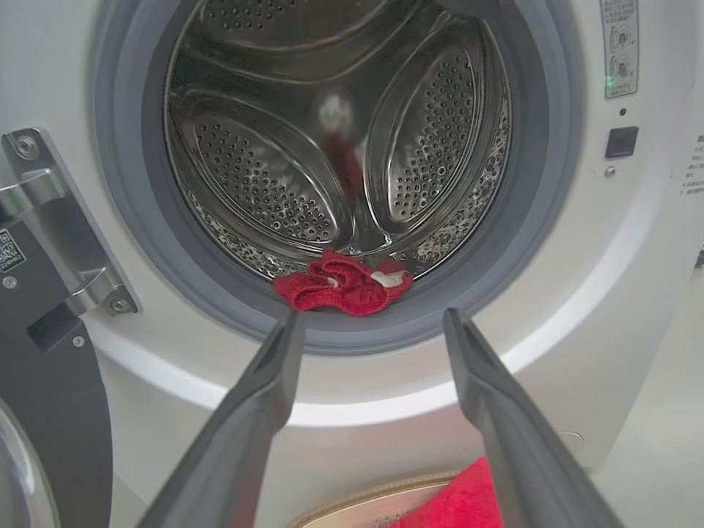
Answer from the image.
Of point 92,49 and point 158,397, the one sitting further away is point 158,397.
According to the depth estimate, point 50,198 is 21.0 centimetres from the camera.
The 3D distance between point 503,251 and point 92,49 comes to 28.2 centimetres.
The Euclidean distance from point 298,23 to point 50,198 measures 36.4 centimetres.
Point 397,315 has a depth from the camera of 30.4 centimetres.
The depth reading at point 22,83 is 19.4 centimetres.
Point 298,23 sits 44.7 centimetres from the camera.
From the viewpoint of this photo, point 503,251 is 27.0 centimetres away.
